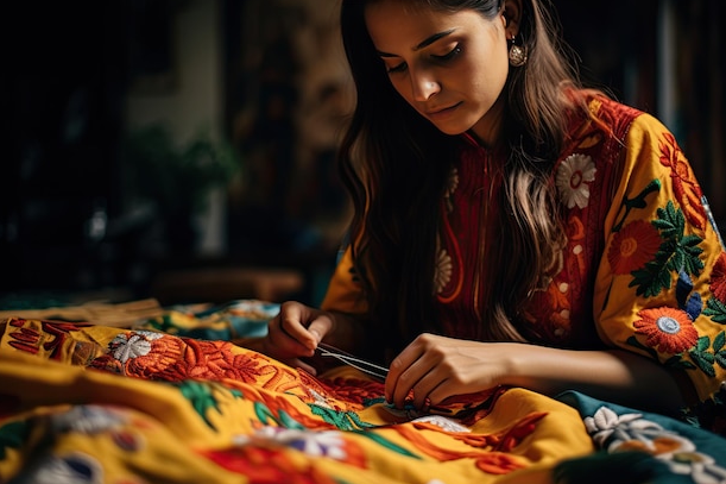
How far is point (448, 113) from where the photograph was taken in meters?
1.18

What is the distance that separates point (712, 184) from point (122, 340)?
2382 millimetres

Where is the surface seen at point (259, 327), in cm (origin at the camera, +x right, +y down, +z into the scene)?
(-20, 17, 151)

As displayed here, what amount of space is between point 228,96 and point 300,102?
51 centimetres

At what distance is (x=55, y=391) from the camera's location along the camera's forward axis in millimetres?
739

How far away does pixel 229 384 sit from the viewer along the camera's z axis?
79 cm

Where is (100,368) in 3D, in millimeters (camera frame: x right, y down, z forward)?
(-337, 162, 1000)

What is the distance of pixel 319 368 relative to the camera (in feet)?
4.30

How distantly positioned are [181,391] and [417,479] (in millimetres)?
229

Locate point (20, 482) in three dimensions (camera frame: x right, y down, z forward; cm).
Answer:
(-25, 17, 56)

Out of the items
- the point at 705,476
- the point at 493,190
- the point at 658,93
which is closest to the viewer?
the point at 705,476

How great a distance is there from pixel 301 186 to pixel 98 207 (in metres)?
1.63

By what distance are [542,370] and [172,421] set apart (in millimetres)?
497

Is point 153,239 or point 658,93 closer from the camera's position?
point 658,93

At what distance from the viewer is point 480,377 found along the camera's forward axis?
0.96 m

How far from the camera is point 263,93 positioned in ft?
17.2

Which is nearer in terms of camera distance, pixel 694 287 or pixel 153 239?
pixel 694 287

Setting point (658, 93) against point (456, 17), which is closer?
point (456, 17)

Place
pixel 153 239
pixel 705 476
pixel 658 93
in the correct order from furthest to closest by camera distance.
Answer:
pixel 153 239 → pixel 658 93 → pixel 705 476

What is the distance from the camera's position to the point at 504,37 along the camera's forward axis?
1205 millimetres

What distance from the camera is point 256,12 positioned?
5237mm

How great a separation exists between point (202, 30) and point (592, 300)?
4714mm

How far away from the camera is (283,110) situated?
5231 millimetres
